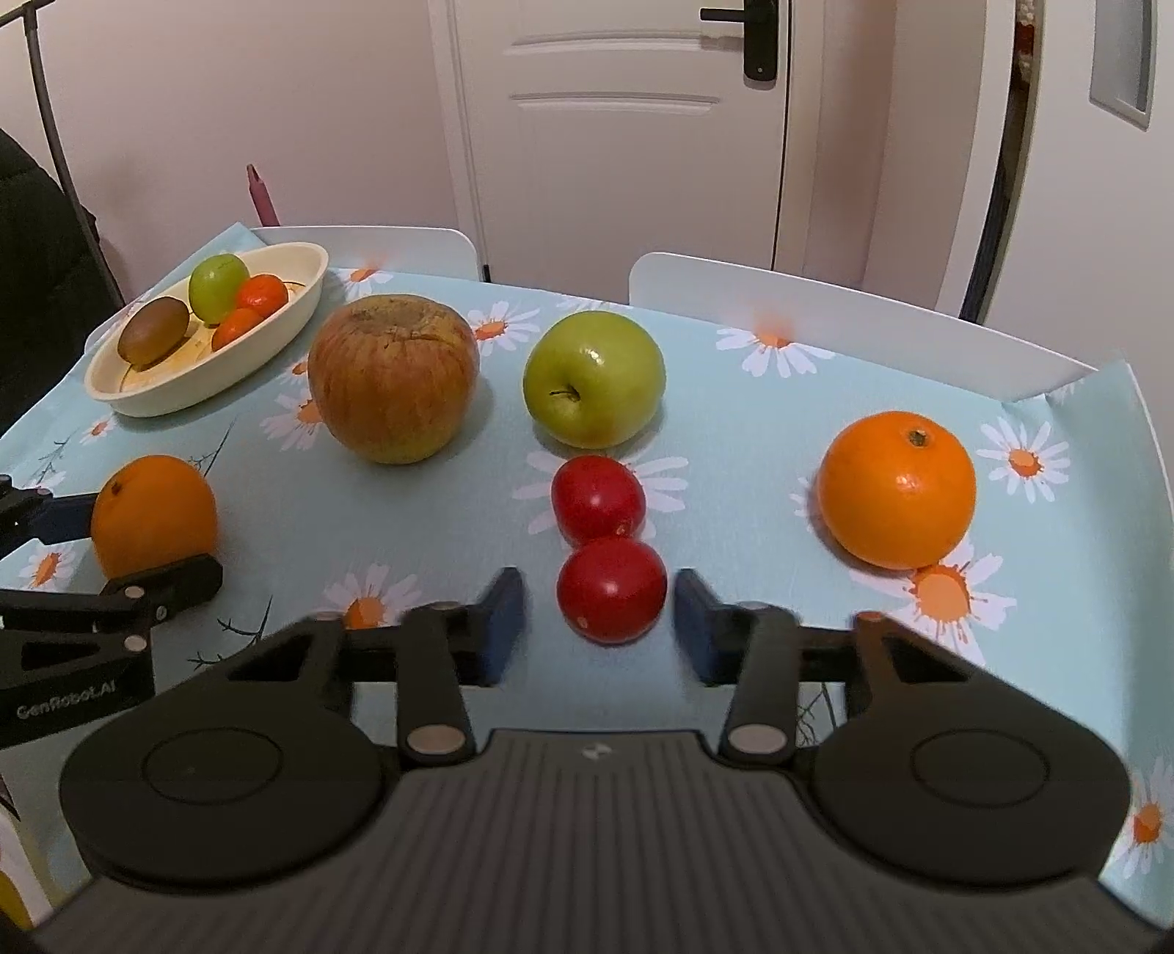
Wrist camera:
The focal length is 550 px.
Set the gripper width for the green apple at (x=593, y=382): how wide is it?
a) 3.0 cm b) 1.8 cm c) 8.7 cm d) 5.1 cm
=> d
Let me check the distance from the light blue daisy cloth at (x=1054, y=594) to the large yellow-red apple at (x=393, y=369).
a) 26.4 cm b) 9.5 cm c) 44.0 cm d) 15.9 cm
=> a
